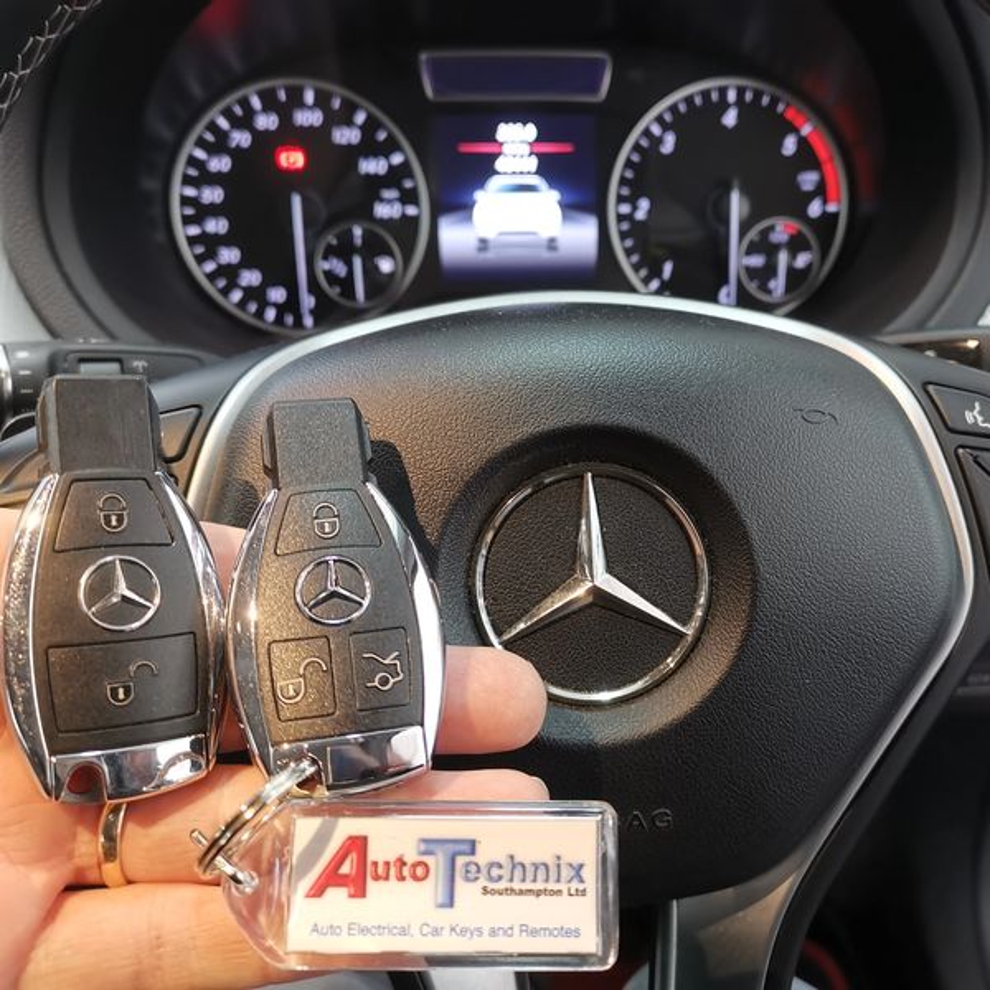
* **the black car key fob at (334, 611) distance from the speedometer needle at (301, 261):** 43.0 cm
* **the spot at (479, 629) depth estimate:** 33.2 cm
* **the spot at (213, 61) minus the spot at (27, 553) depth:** 39.7 cm
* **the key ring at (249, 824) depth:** 28.7 cm
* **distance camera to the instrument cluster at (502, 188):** 70.6 cm
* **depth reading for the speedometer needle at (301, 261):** 70.7 cm
